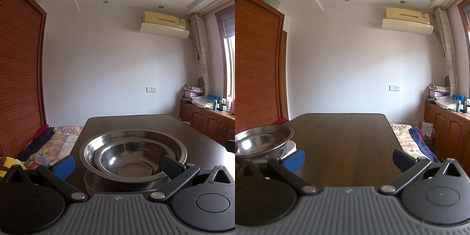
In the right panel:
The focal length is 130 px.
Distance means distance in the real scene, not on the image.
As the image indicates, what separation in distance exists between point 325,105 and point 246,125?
4.589 feet

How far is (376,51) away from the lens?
5.997ft

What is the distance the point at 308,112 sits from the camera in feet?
7.127

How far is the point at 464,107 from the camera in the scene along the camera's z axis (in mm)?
1139

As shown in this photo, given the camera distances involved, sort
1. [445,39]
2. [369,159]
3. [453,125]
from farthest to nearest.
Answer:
1. [445,39]
2. [453,125]
3. [369,159]

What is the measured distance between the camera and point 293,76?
2.044 meters

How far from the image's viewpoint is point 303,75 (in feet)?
6.650

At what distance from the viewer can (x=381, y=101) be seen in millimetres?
2000

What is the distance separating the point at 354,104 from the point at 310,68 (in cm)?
93.6

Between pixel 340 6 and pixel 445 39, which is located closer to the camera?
pixel 445 39

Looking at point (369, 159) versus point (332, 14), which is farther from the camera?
point (332, 14)

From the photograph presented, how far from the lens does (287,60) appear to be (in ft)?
6.482

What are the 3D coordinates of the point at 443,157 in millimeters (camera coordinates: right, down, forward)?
(1096, 473, 1279)

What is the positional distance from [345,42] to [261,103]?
1.515 metres

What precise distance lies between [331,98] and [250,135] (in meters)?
1.878

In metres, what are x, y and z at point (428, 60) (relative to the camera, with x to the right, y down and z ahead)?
(1.209, -0.920, 1.729)

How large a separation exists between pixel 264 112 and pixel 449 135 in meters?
1.920

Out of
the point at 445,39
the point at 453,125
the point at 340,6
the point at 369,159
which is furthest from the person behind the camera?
the point at 340,6

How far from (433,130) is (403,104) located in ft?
2.053

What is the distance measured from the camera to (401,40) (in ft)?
5.672

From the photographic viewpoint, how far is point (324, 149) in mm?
346

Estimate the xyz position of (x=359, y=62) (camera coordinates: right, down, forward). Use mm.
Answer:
(109, -831, 1898)
